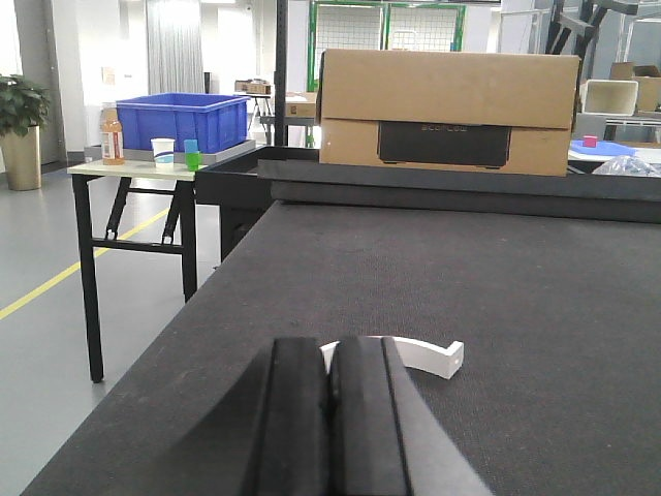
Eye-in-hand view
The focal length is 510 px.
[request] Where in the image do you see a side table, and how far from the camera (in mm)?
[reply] column 124, row 165, 1647 mm
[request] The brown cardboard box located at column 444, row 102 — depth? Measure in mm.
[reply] 997 mm
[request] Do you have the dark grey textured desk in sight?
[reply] yes
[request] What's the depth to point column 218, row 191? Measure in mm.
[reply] 1551 mm
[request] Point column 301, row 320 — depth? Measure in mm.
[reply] 532 mm
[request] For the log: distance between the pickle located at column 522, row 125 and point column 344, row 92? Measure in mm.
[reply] I can't tell, because I don't see any pickle.
